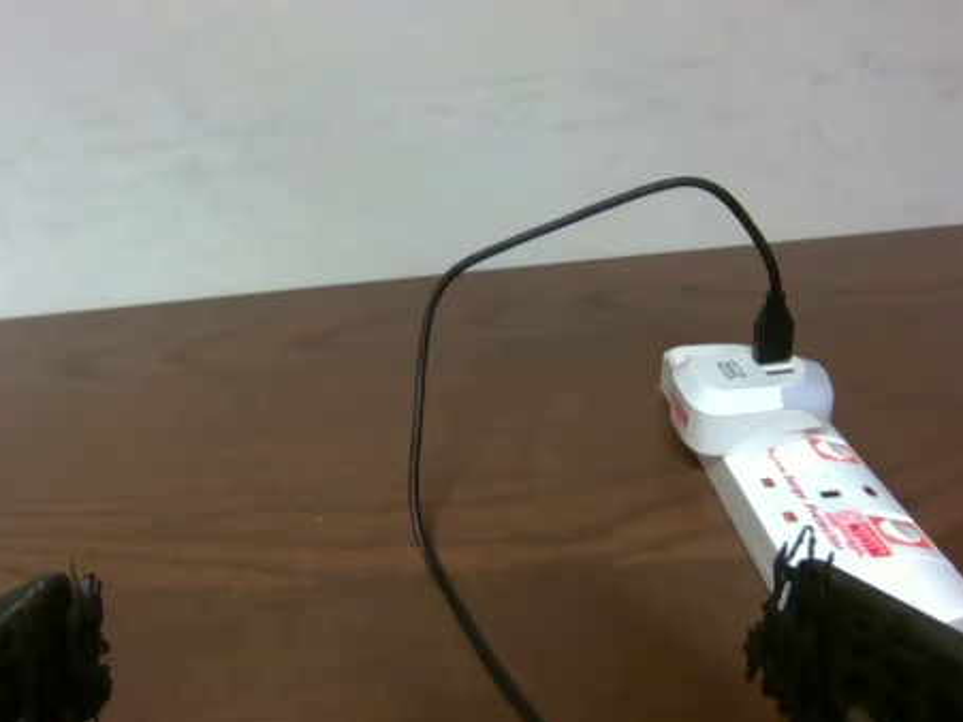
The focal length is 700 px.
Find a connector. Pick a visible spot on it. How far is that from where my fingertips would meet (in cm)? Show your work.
Where the fingertips would meet: pixel (417, 636), depth ≈ 9.5 cm
Connector: pixel (774, 330), depth ≈ 33.2 cm
Forward = object depth - fingertip depth = 33.2 - 9.5 = 23.7 cm
Right of the fingertips ≈ 17.1 cm
Down from the fingertips ≈ -6.0 cm
Straight-line distance = sqrt(forward^2 + right^2 + down^2) = sqrt(23.7^2 + 17.1^2 + (-6.0)^2) = 29.8 cm
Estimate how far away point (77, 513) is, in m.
0.398
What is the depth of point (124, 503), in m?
0.400
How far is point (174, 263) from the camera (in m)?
0.623
